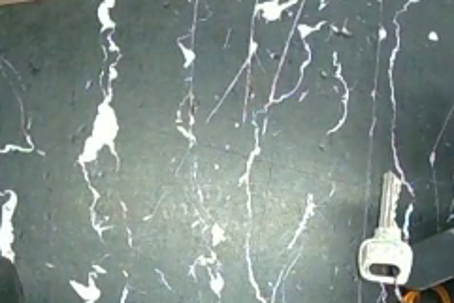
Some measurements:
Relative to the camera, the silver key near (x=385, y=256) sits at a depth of 34.6 centimeters.
